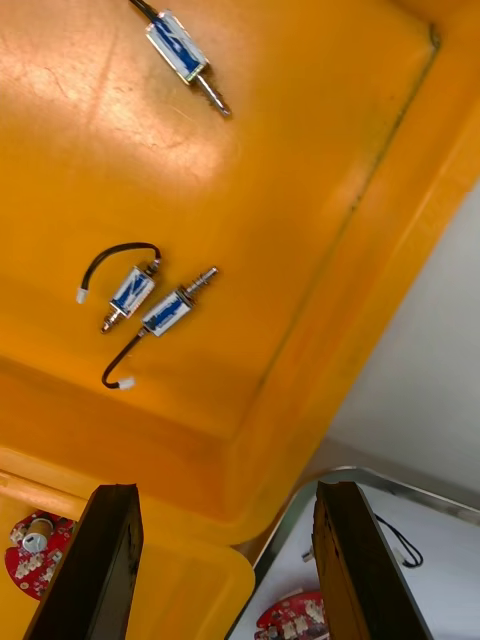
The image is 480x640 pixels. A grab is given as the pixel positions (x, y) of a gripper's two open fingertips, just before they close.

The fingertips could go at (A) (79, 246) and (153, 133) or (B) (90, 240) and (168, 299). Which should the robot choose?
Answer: B

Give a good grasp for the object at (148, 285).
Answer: [[79, 255], [156, 314]]

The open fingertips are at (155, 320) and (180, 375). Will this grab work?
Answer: No

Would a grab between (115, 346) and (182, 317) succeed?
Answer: No

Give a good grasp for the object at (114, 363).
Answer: [[109, 335], [138, 393]]

